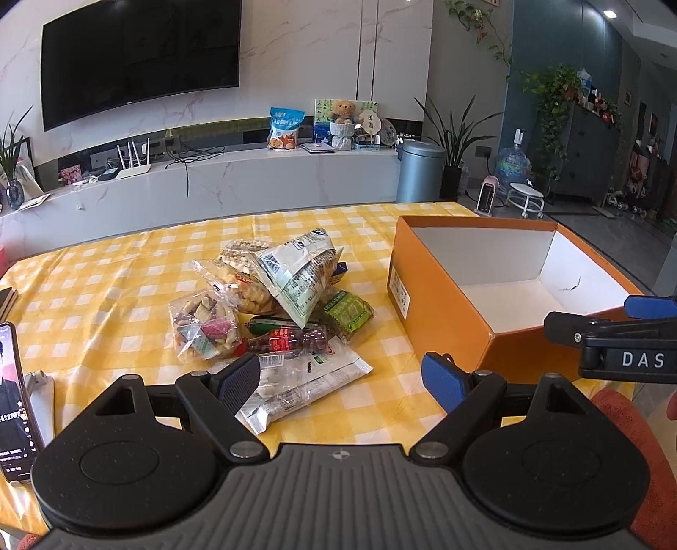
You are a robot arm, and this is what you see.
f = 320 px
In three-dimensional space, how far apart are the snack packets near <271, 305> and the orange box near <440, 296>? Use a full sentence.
The vector from the snack packets near <271, 305> to the orange box near <440, 296> has a length of 6.9 inches.
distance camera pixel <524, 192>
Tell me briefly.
The distance between the lens and pixel <524, 192> is 73.5 inches.
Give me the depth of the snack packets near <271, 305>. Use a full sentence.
The camera is separated from the snack packets near <271, 305> by 13.1 inches.
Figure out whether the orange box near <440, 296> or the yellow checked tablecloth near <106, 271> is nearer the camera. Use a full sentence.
Between the yellow checked tablecloth near <106, 271> and the orange box near <440, 296>, the one more in the foreground is the orange box.
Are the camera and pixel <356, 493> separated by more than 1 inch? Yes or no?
Yes.
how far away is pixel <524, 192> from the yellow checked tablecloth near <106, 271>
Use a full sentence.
The distance of the yellow checked tablecloth near <106, 271> from pixel <524, 192> is about 90.4 inches.
